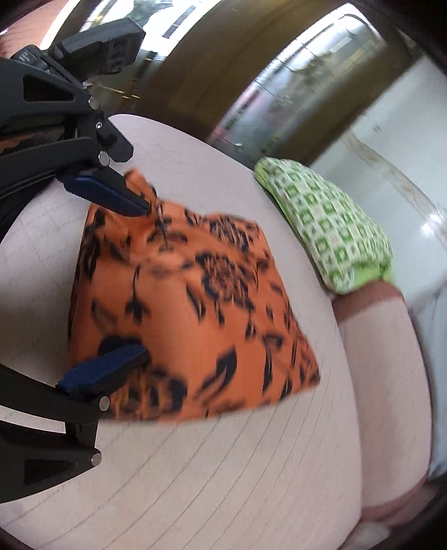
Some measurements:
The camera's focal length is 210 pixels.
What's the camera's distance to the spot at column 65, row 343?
Approximately 124 mm.
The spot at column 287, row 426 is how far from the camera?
Approximately 202 mm.
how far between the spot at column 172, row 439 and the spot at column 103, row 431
Approximately 55 mm.
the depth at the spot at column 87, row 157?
Approximately 63 mm.
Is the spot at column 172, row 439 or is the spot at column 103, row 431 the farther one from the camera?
The spot at column 172, row 439.
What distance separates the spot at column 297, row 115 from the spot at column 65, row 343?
Approximately 1324 mm.
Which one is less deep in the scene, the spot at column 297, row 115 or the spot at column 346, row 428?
The spot at column 346, row 428.
